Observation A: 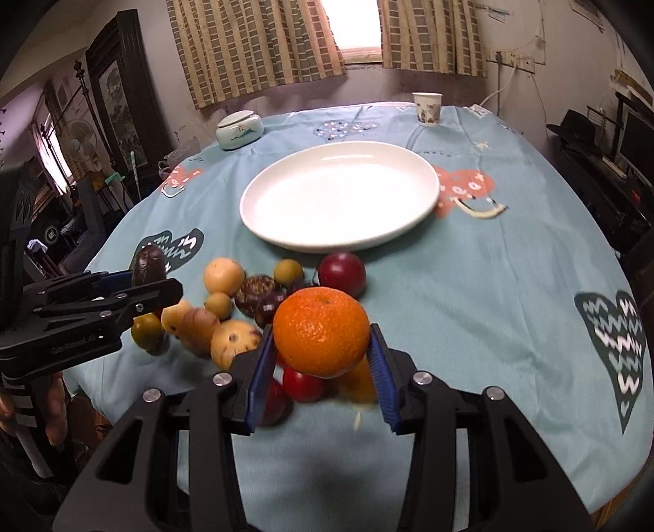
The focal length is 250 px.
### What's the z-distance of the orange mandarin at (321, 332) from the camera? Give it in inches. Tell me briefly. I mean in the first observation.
Roughly 3.6 in.

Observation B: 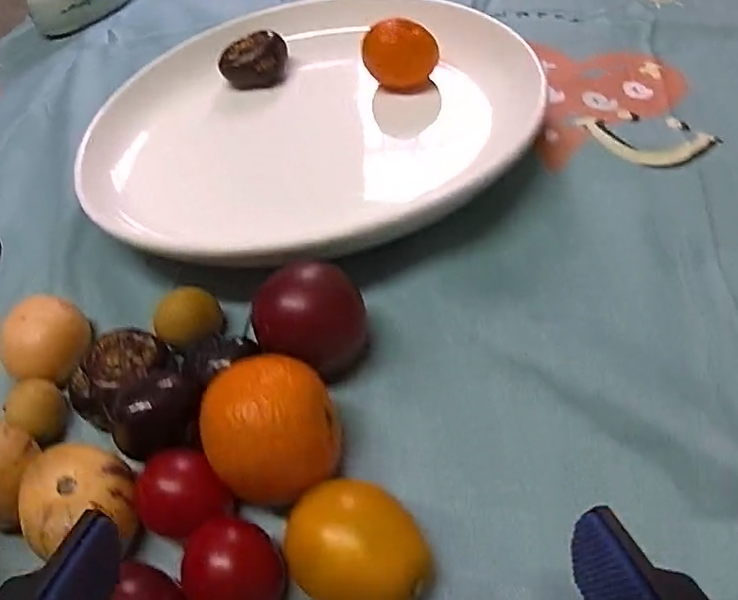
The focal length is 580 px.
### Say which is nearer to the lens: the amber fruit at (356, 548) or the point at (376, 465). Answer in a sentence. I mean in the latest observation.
The amber fruit at (356, 548) is the nearer one.

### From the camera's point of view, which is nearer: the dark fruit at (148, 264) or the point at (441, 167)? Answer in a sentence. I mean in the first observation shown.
It looks like the dark fruit at (148, 264) is nearer.

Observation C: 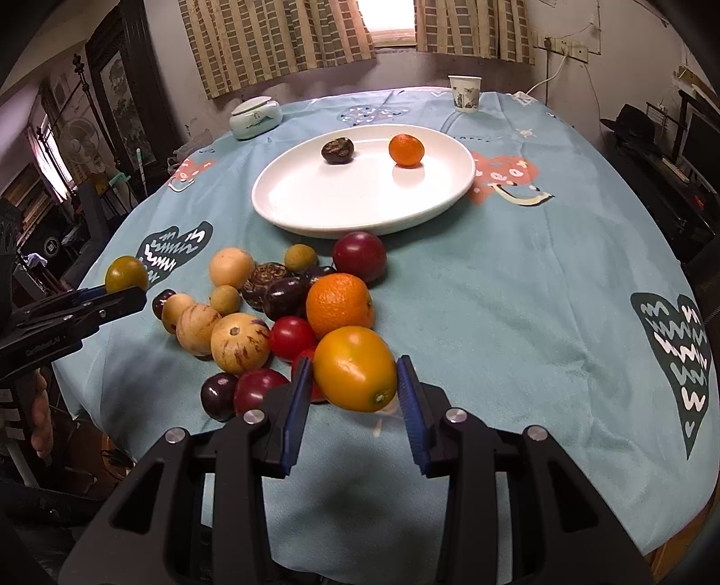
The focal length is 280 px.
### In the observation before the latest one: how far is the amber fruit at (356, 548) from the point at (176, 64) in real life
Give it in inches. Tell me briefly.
13.3 in

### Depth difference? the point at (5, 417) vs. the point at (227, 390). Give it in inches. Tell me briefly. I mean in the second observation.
1.3 in farther.

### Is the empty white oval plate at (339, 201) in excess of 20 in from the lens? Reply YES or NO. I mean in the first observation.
NO

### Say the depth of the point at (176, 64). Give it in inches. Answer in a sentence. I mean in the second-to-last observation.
I'd estimate 14.0 in.

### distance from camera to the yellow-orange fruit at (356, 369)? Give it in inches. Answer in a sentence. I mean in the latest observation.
The yellow-orange fruit at (356, 369) sits about 4.2 in away.

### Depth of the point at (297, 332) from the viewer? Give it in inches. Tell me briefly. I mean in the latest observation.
Close to 6.8 in.

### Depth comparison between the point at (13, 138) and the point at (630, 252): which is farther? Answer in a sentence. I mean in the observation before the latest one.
I think the point at (13, 138).

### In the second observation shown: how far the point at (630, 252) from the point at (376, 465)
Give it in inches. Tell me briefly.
~5.5 in

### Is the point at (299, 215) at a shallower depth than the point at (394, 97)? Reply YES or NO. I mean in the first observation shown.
YES

